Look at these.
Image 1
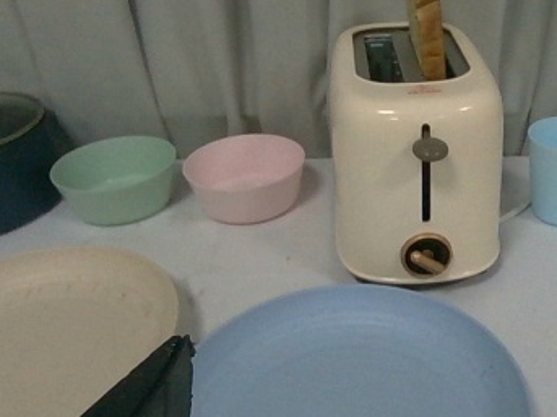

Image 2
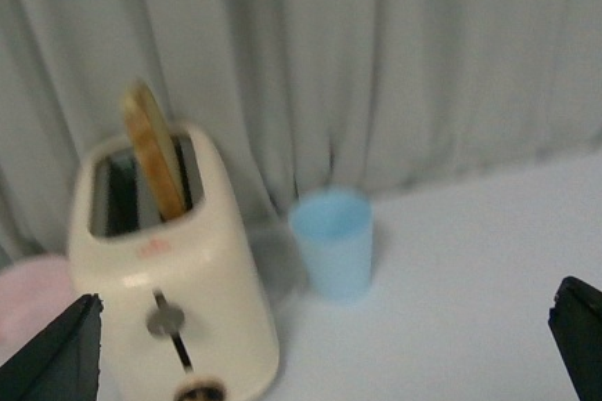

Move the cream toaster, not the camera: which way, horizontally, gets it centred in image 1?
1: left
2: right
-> 1: left
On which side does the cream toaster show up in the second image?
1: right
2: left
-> 2: left
